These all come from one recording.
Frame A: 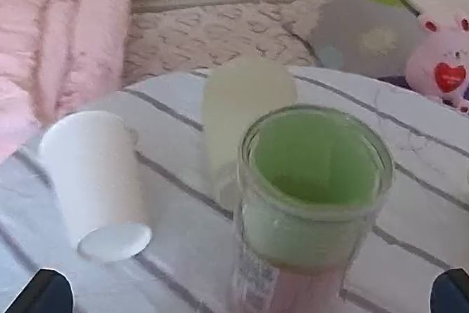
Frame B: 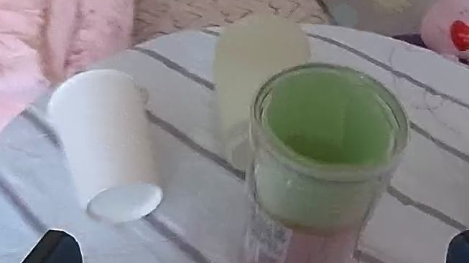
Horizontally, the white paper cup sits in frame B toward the left.
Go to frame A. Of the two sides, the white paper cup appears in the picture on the left.
